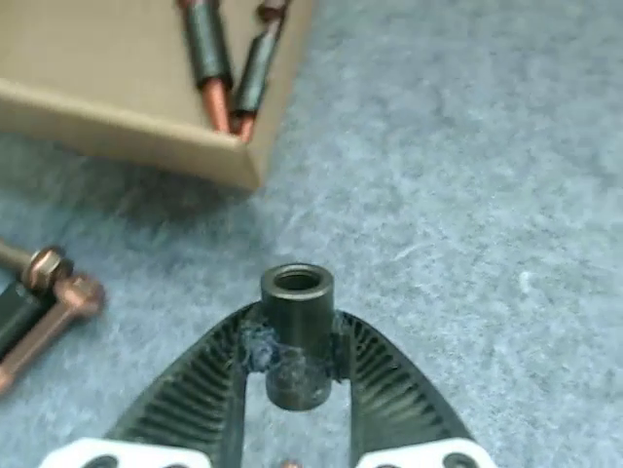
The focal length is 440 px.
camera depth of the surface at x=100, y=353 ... 185mm
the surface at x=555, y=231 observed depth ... 195mm
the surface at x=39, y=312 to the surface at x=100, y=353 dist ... 29mm
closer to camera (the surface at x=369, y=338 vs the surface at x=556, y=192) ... the surface at x=369, y=338
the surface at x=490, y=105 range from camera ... 205mm
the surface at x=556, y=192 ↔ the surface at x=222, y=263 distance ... 152mm
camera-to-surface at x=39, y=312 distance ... 177mm
